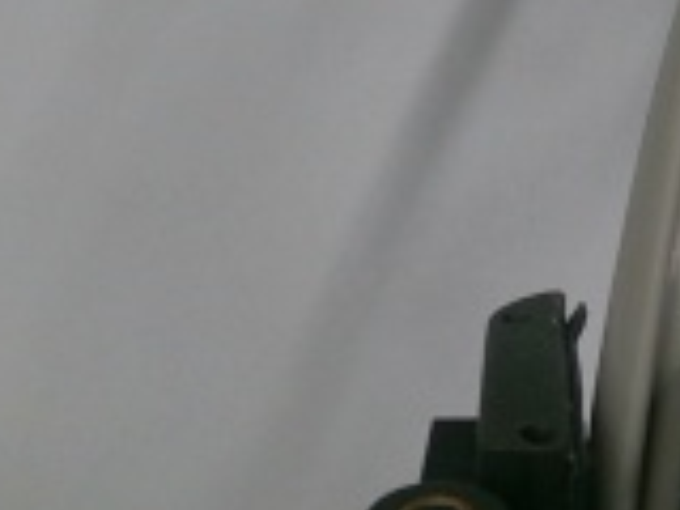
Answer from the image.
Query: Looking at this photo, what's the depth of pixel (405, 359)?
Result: 19.0 centimeters.
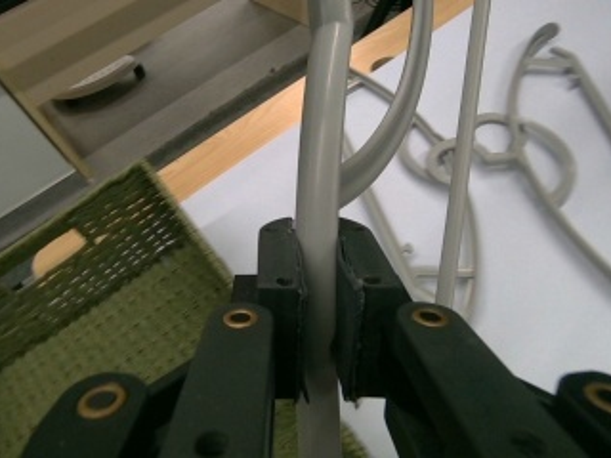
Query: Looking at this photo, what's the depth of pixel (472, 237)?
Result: 39.3 centimeters.
